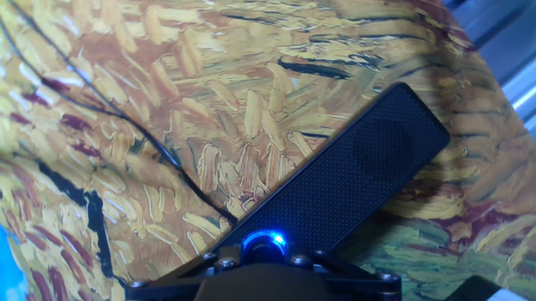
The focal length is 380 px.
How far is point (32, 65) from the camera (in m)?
0.312
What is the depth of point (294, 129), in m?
0.319
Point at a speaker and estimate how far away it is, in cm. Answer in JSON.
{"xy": [367, 163], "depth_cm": 26.6}
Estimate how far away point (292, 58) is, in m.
0.319
